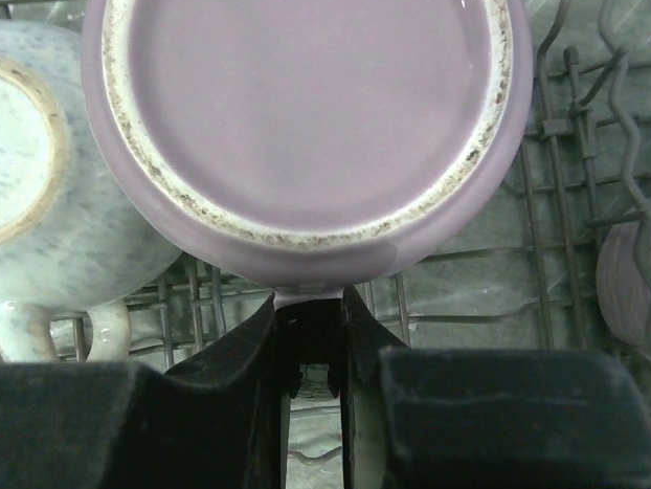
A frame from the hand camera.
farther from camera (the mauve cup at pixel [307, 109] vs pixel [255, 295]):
pixel [255, 295]
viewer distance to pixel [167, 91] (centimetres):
8.4
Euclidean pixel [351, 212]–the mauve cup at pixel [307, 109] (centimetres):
2.3
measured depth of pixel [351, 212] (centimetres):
8.3
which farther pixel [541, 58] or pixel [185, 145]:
pixel [541, 58]
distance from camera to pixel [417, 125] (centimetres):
8.4
